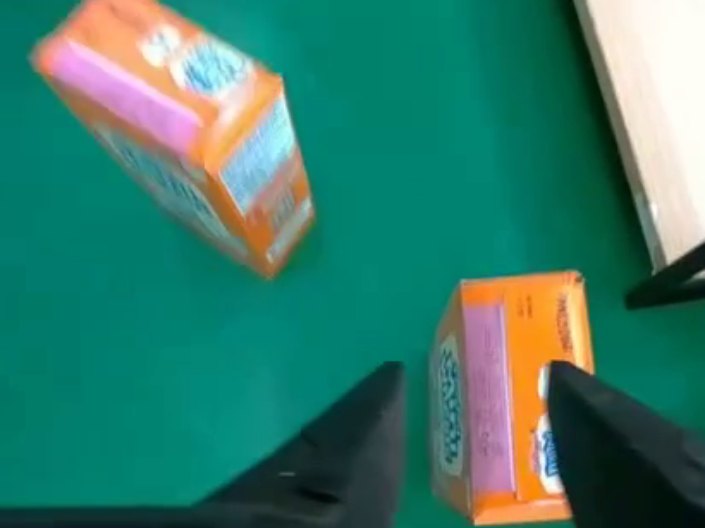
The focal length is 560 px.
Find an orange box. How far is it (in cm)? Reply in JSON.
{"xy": [172, 98], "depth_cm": 17.7}
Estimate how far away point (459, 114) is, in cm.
32.9
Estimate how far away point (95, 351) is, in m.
0.272
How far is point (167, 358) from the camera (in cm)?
27.4
